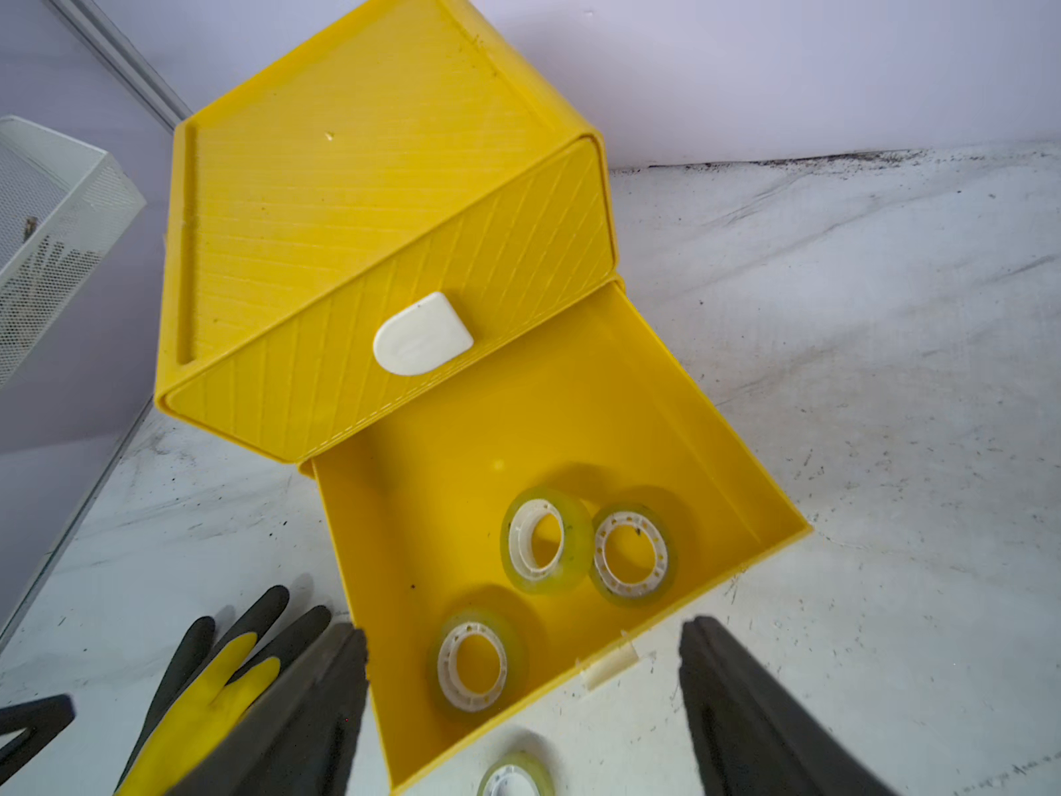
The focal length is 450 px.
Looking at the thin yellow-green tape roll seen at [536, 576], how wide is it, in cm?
Approx. 5 centimetres.

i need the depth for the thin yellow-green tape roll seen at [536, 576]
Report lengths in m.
Approx. 0.21 metres.

